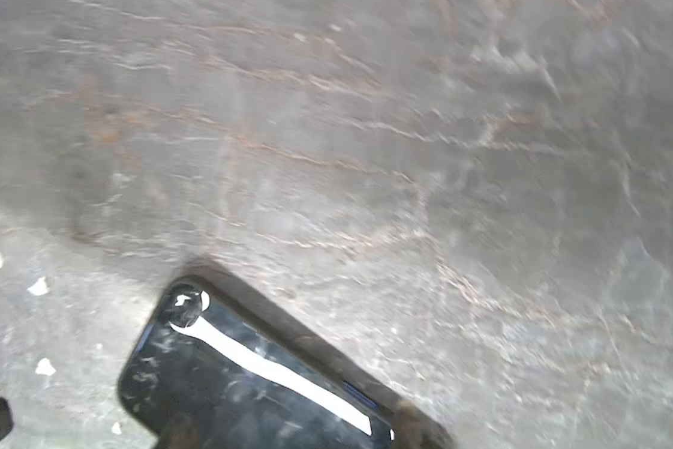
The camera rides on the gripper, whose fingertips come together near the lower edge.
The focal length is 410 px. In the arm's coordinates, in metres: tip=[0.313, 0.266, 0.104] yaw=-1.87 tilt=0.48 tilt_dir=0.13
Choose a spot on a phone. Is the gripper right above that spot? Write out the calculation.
Phone: pixel (294, 436)
Spot straight below the gripper: (330, 318)
Gap right in the image ≈ -0.016 m
Gap up in the image ≈ -0.050 m
Image right, in the arm's axes = (cos(yaw), sin(yaw)) = (cos(-1.87), sin(-1.87)) = (-0.295, -0.956)
Image up, in the arm's axes = (-sin(yaw), cos(yaw)) = (0.956, -0.295)
Move = gap right · image right + gap up · image up = -0.016 · (-0.295, -0.956) + (-0.050) · (0.956, -0.295) = (-0.043, 0.030) m
Goal = tip + move = (0.313, 0.266) + (-0.043, 0.030) = (0.270, 0.296) m
Distance to move = √((-0.043)² + 0.030²) = 0.052 m
Lined up (within 0.02 m)? 0.052 ≥ 0.02, so no
